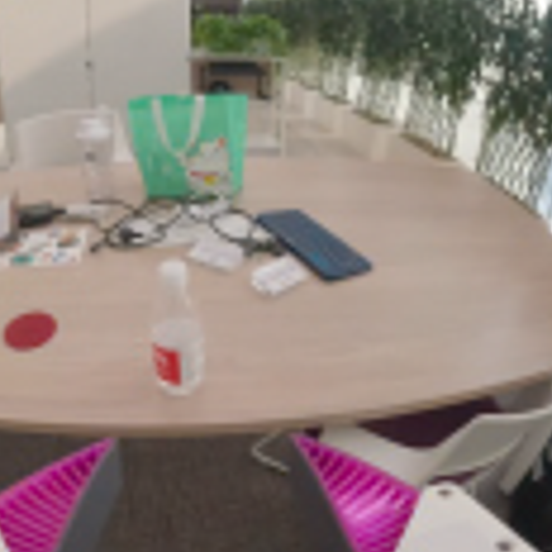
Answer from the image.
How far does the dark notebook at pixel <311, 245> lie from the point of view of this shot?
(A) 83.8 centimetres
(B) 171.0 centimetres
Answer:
A
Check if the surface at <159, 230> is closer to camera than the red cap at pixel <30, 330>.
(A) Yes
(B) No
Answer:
B
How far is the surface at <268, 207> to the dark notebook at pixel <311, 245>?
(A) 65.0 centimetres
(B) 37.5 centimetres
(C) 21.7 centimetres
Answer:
C
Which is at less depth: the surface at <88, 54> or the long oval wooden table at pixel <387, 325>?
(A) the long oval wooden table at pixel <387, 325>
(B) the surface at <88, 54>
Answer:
A
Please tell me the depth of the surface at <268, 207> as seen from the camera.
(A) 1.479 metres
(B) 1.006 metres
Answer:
B
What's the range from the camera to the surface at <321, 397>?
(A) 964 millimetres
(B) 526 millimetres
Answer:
B
